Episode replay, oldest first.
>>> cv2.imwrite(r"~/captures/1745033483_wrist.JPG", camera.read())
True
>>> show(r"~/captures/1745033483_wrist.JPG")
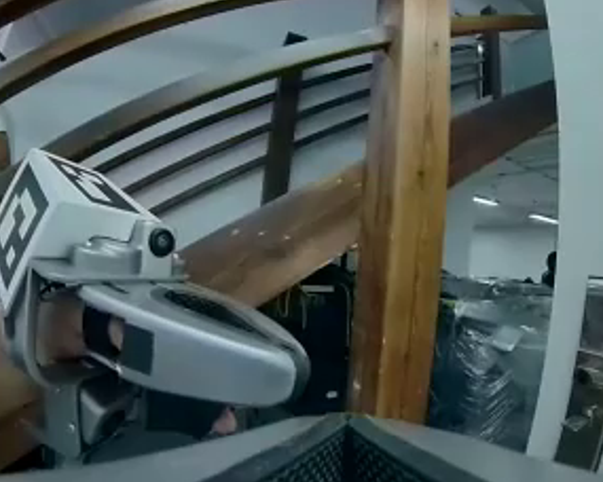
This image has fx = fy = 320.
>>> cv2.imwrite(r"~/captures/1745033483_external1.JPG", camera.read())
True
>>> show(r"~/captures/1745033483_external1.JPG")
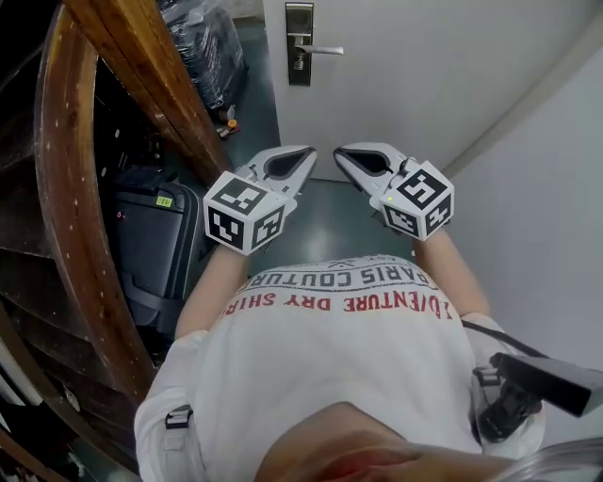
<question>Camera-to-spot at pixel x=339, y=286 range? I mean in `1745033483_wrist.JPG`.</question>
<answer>127.2 centimeters</answer>
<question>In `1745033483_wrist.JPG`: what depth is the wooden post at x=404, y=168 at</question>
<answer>69.3 centimeters</answer>
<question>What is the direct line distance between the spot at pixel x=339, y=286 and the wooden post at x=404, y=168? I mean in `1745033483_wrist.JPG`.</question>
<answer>68.3 centimeters</answer>
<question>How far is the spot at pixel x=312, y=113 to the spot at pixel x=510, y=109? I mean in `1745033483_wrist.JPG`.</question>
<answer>144.5 centimeters</answer>
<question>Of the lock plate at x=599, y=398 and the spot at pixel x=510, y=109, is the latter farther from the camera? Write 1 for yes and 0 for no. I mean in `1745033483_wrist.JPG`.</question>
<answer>1</answer>
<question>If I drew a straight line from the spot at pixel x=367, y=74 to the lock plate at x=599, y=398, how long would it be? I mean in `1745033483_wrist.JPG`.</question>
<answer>256.3 centimeters</answer>
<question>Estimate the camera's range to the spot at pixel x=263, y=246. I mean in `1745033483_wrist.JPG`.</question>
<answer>75.4 centimeters</answer>
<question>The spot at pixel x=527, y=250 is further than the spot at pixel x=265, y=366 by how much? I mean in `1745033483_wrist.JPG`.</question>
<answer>279.7 centimeters</answer>
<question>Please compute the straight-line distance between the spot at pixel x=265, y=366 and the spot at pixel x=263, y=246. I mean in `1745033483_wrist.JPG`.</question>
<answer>63.7 centimeters</answer>
